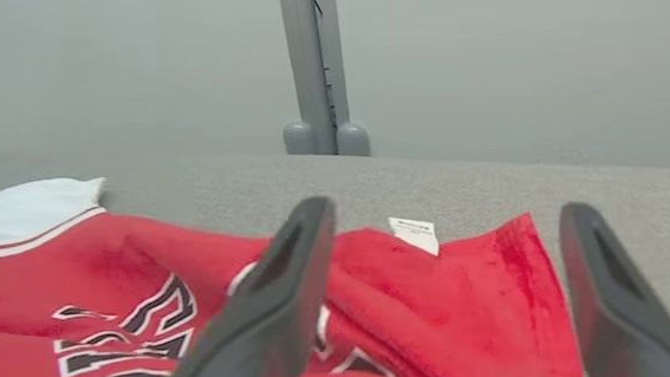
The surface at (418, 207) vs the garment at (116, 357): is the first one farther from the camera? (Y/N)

Y

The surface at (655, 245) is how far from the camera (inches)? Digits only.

11.3

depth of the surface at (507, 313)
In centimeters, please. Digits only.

24.4

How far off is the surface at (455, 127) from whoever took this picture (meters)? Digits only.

0.697

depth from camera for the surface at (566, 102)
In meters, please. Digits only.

0.634

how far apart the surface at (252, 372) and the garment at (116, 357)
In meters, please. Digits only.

0.145

